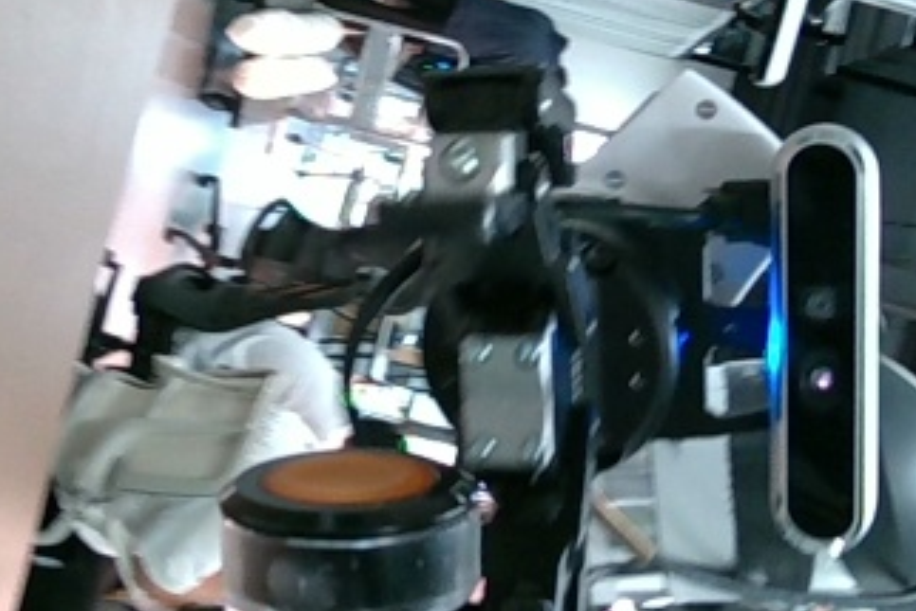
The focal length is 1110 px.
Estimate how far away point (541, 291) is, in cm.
27.1
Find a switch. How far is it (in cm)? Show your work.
Location: (348, 592)
Edge pixels: (223, 542), (479, 542)
Size in the image = 479 - 223 = 256 px
Actual size ≈ 3.6 cm
Depth = focal length × actual size / size in the image = 1110 × 3.6 / 256 = 15.6 cm
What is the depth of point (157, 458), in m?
2.404
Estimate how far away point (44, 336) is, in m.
1.306
